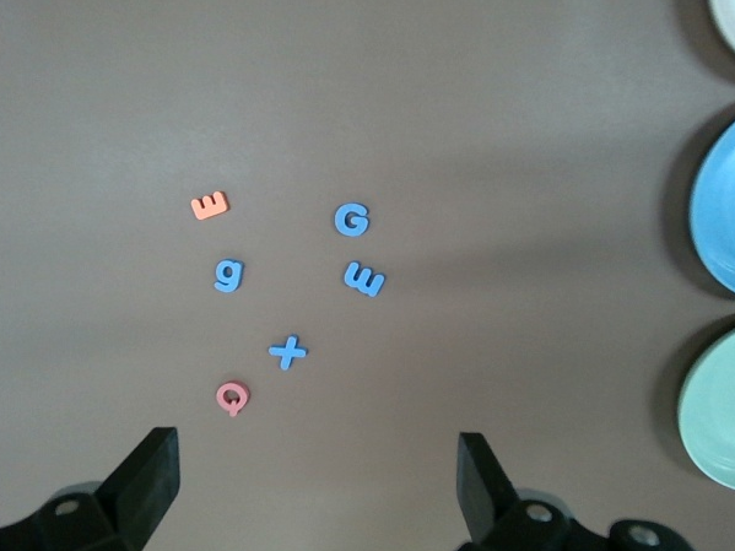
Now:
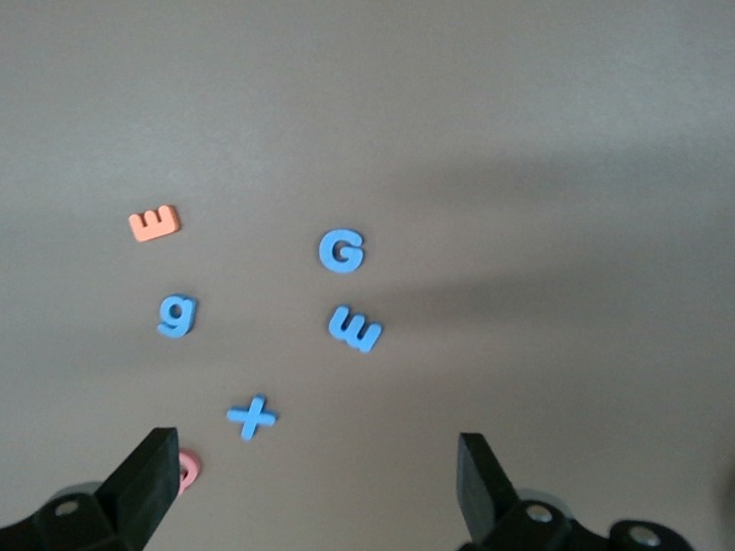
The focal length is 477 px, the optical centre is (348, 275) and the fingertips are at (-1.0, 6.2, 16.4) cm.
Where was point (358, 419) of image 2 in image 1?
[370, 350]
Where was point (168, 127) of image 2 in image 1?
[218, 132]
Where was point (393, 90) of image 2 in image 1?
[386, 97]
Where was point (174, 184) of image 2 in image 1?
[224, 175]
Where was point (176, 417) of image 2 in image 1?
[229, 355]
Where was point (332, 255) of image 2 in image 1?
[345, 223]
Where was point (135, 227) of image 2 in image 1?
[196, 209]
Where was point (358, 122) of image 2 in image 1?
[361, 122]
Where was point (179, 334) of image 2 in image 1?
[231, 289]
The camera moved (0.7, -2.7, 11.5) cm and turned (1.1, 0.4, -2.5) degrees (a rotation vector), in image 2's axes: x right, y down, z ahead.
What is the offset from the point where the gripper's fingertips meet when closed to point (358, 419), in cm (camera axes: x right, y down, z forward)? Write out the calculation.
Same point in image 1: (370, 350)
Lens distortion: small
Corrected for the turn = (370, 350) rotated by (-1.1, -0.4, 2.5) degrees = (363, 360)
Parallax in y = 360 - 419 = -59 px
Pixels from centre = 360 - 275 = 85 px
Depth = (focal length * move down - pixels from centre * move ahead) / parallax = (477 * (-2.7) - 85 * 11.5) / (-59) = (-1287.9 - 977.5) / (-59) = -2265.4 / (-59) = 38.4 cm
Right of the camera = (x - centre x) * depth / focal length = (358 - 348) * 38.4 / 477 = 0.8 cm
Down from the camera = (y - centre y) * depth / focal length = (419 - 275) * 38.4 / 477 = 11.6 cm
From the fingertips = (right, down, depth) - fingertips = (0.8, 11.6, 38.4) - (-1.0, 6.2, 16.4) = (1.8, 5.4, 22.0) cm
Would closing now pinch that exact spot? no
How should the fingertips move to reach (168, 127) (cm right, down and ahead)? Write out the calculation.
Same point in image 1: (218, 132)
Lens distortion: small
Corrected for the turn = (218, 132) rotated by (-1.1, -0.4, 2.5) degrees = (221, 136)
Parallax in x = 221 - 168 = 53 px
Pixels from centre = 221 - 348 = -127 px
Depth = (focal length * move right - pixels from centre * move ahead) / parallax = (477 * 0.7 - (-127) * 11.5) / 53 = (333.9 - (-1460.5)) / 53 = 1794.4 / 53 = 33.9 cm
Right of the camera = (x - centre x) * depth / focal length = (168 - 348) * 33.9 / 477 = -12.8 cm
Down from the camera = (y - centre y) * depth / focal length = (127 - 275) * 33.9 / 477 = -10.5 cm
From the fingertips = (right, down, depth) - fingertips = (-12.8, -10.5, 33.9) - (-1.0, 6.2, 16.4) = (-11.8, -16.7, 17.5) cm
Would closing now pinch that exact spot? no
